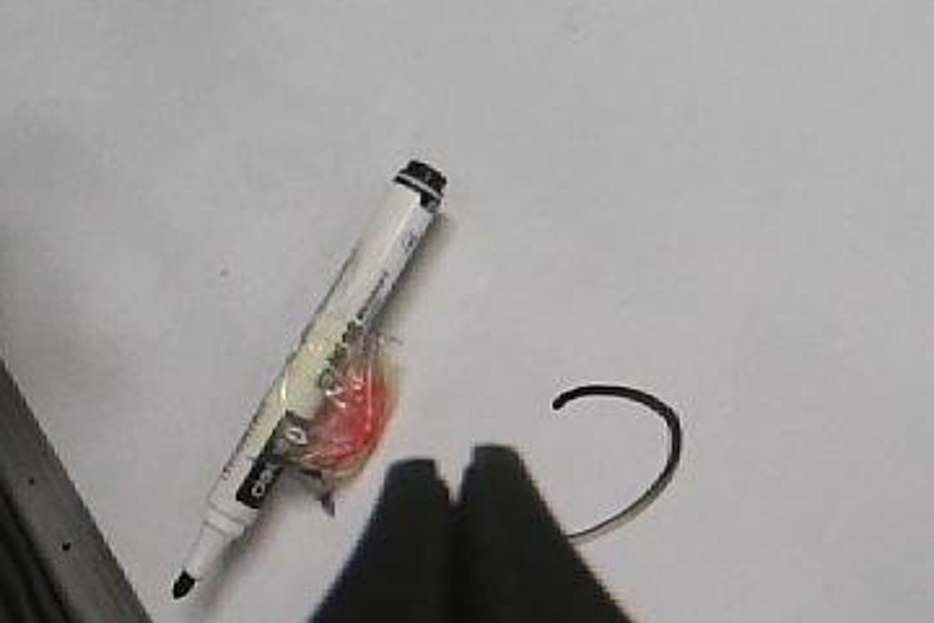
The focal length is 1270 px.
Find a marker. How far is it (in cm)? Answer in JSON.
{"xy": [377, 263], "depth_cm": 36.3}
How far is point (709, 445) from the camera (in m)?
0.307
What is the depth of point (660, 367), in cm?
32.4
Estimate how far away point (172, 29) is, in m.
0.516
